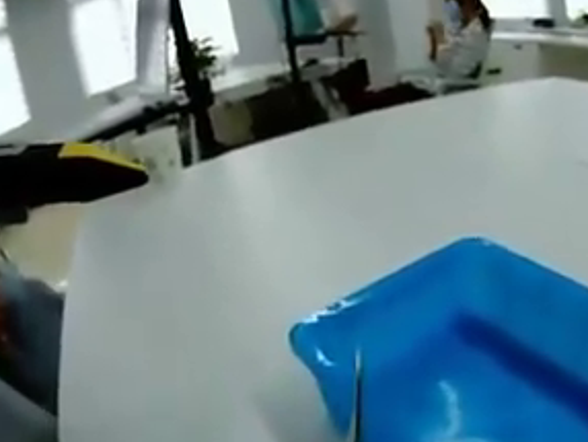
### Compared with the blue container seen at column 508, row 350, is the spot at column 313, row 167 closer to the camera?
no

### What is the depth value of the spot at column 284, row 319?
0.287 meters

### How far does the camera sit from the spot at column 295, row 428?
0.201 meters

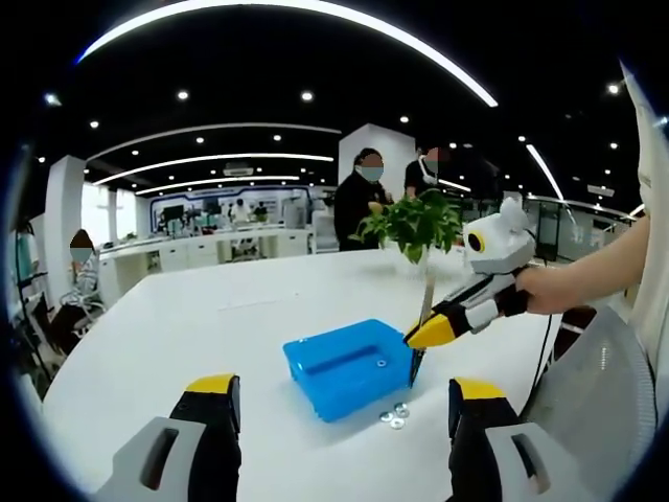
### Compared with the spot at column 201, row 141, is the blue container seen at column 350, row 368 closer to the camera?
yes

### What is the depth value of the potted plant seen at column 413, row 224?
0.690 meters

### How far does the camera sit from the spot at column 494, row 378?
0.264 meters

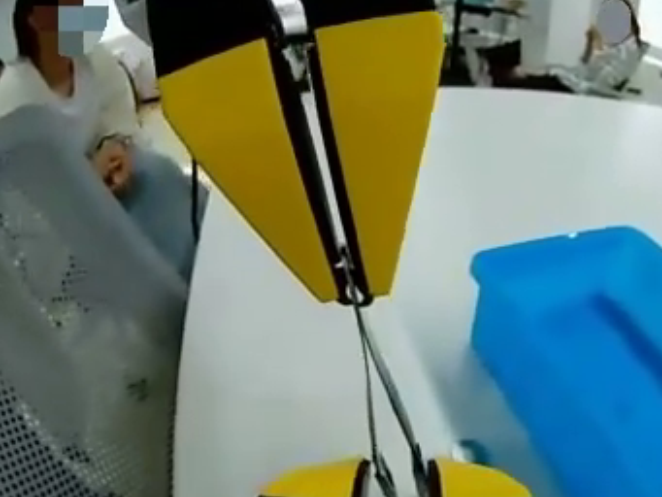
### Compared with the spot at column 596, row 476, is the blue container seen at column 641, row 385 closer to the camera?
no

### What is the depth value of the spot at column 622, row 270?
0.202 meters

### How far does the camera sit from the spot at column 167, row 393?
0.211 meters

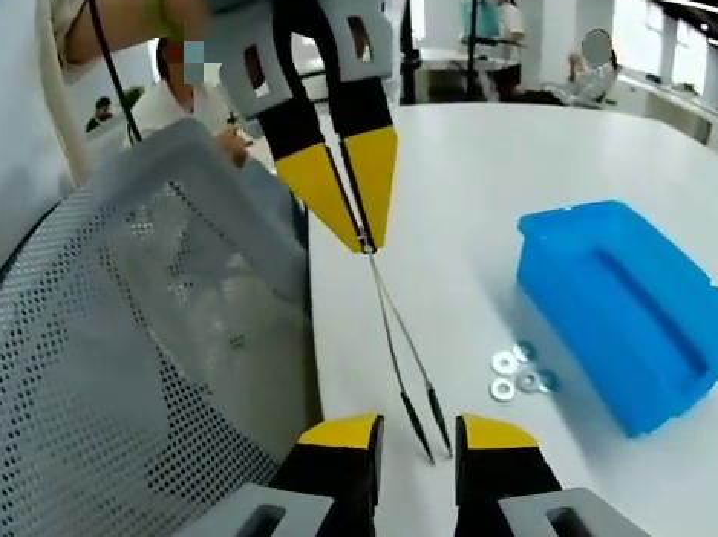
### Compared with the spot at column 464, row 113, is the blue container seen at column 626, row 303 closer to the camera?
yes

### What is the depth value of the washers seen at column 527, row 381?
0.168 meters

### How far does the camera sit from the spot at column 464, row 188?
0.347 meters

